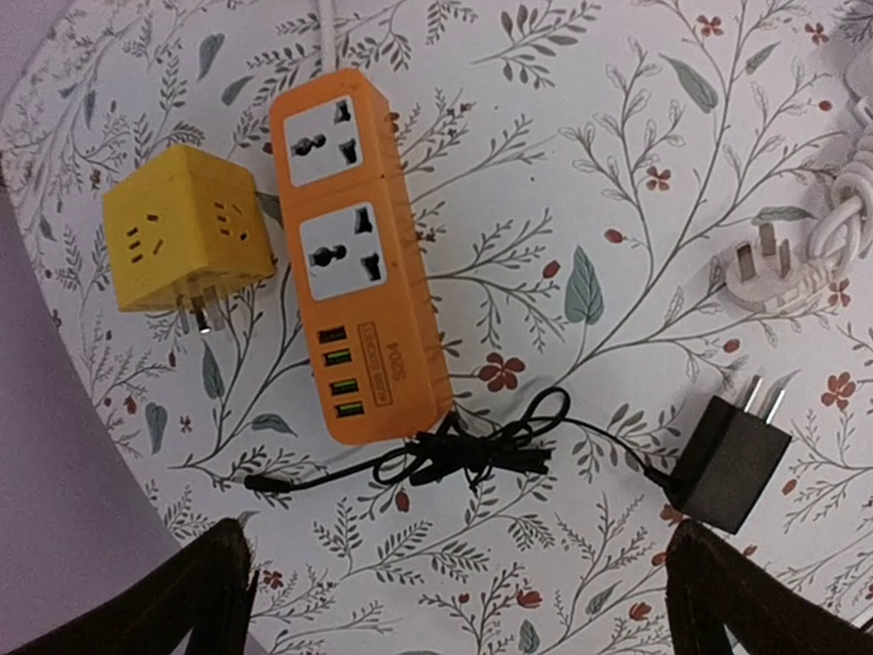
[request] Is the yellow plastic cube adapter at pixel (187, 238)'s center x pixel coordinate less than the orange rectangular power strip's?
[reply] yes
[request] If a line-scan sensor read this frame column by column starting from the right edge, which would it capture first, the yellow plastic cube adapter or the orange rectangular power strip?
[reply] the orange rectangular power strip
